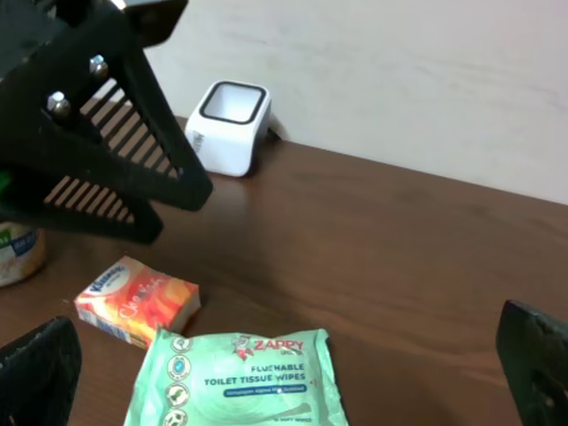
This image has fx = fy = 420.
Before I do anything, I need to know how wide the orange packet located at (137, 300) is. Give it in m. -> Just about 0.073 m.
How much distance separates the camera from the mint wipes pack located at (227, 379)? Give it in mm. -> Approximately 241 mm.
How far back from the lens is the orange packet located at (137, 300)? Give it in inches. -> Roughly 11.2 in.
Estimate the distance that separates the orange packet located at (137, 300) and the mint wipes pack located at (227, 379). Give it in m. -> approx 0.089 m
